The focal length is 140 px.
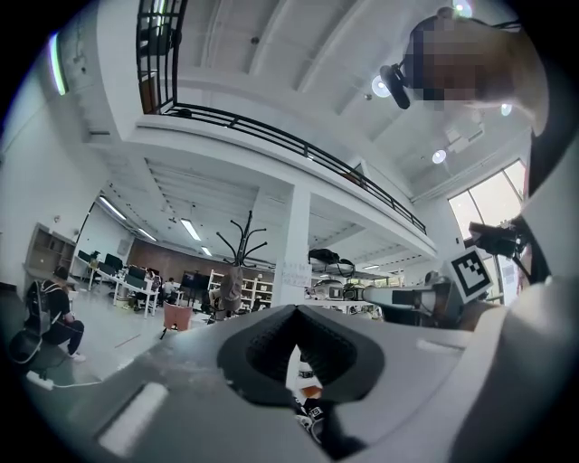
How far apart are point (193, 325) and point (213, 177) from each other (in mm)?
3345

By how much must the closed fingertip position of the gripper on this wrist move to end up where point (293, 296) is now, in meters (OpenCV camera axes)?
(0.002, 0.464, 0.962)

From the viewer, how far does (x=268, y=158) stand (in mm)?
1466

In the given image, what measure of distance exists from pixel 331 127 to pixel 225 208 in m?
3.146

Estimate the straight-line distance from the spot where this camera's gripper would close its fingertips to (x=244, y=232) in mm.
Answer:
927

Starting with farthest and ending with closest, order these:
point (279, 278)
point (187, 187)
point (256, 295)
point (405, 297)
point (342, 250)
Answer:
point (256, 295) → point (342, 250) → point (187, 187) → point (279, 278) → point (405, 297)

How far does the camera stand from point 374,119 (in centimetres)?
254.0

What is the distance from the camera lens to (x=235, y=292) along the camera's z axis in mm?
724

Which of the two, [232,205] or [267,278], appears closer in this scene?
[232,205]

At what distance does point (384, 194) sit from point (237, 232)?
3.803 meters

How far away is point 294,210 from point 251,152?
85.7cm

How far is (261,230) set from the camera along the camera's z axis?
111.0 centimetres

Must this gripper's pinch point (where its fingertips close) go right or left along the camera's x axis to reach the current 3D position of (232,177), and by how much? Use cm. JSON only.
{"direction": "left", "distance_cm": 68.6}

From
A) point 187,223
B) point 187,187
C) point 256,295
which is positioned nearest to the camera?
point 187,187

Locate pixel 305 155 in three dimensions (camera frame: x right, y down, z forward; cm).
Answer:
(20.1, -120.8, 194.4)

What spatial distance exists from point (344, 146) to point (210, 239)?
4746 mm

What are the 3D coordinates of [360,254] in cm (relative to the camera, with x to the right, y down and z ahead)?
(216.6, 66.4, 405.7)

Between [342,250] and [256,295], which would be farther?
[256,295]

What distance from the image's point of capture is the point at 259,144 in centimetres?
136.8

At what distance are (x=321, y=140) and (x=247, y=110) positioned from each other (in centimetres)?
194.0

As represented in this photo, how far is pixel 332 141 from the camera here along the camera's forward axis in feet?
10.103

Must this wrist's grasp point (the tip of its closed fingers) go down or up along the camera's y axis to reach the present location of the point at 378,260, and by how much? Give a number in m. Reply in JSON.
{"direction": "down", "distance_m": 0.814}

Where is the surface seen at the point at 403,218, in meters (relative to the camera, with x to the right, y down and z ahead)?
(2.359, -0.326, 2.414)

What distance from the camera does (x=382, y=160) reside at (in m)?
3.448

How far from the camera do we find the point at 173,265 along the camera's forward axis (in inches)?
155.98

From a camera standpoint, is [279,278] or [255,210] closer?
[279,278]

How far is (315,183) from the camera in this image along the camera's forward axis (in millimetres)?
1647
